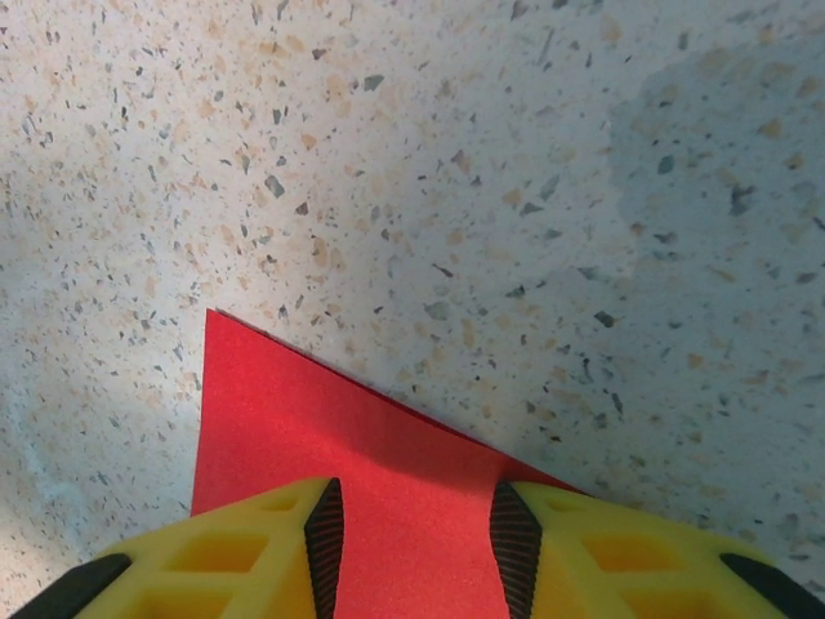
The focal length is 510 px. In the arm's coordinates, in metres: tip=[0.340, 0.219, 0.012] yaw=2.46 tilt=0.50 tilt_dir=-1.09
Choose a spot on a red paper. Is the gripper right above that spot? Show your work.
Red paper: at (285, 419)
Spot straight below the gripper: (434, 486)
Gap right in the image: about -0.037 m
Gap up in the image: about 0.006 m
Image right, in the arm's axes = (cos(yaw), sin(yaw)) = (cos(2.46), sin(2.46)) = (-0.777, 0.630)
Image up, in the arm's axes = (-sin(yaw), cos(yaw)) = (-0.630, -0.777)
Move = gap right * image right + gap up * image up = -0.037 * (-0.777, 0.630) + 0.006 * (-0.630, -0.777) = (0.025, -0.028) m
New position = tip + move = (0.340, 0.219) + (0.025, -0.028) = (0.365, 0.191) m
Distance to move = sqrt(0.025^2 + (-0.028)^2) = 0.038 m
Lined up (within 0.02 m)? 0.038 >= 0.02, so no
